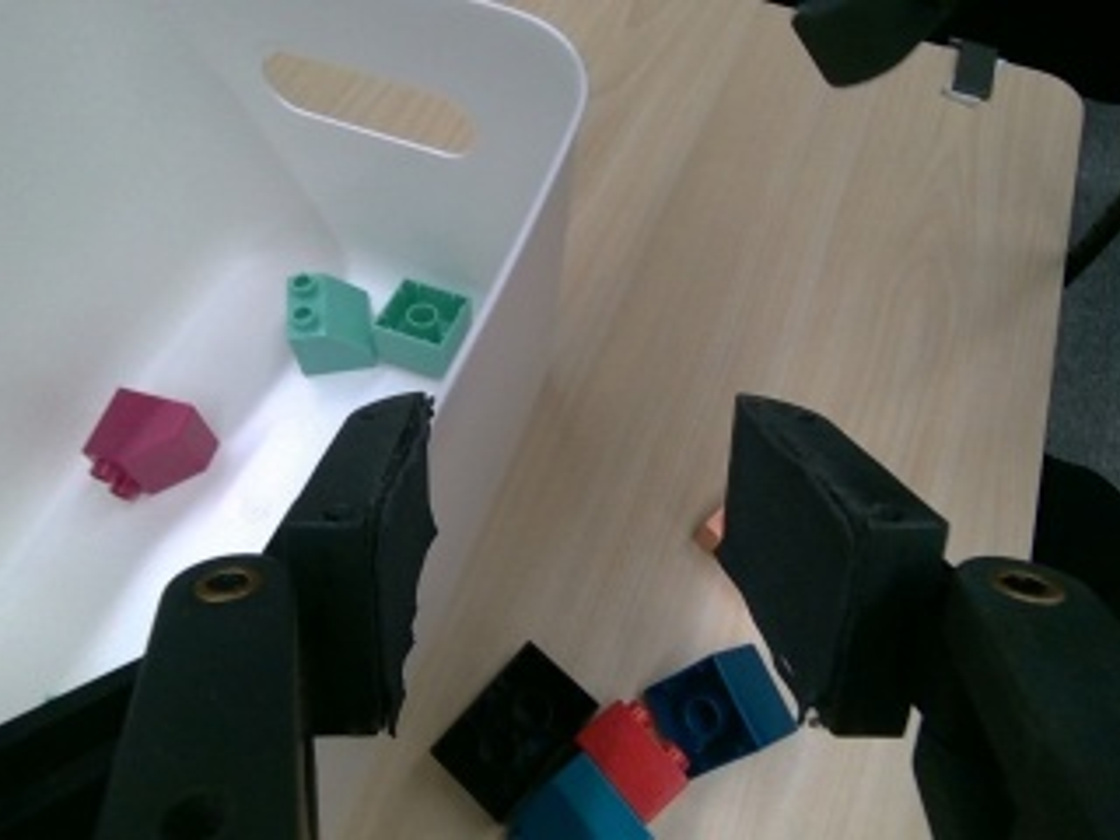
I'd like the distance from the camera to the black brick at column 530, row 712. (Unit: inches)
around 9.8 in
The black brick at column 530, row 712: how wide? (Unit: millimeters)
around 32 mm
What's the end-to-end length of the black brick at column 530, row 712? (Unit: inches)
around 1.8 in
